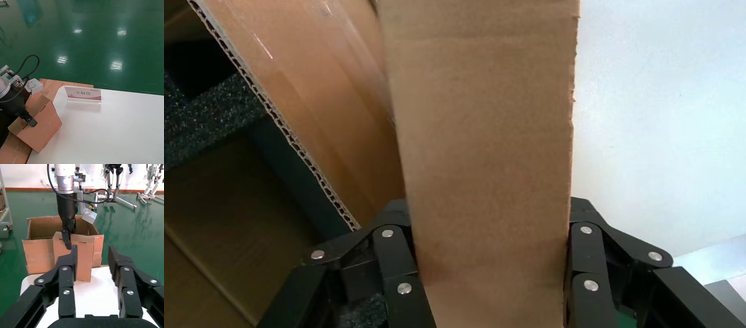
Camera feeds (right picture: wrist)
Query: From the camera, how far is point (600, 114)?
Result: 35.5 centimeters
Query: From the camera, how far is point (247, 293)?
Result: 41.1 centimeters
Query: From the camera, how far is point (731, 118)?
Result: 34.6 centimeters
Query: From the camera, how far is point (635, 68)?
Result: 33.3 centimeters
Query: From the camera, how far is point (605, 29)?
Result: 32.1 centimeters
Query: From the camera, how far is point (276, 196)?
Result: 46.1 centimeters
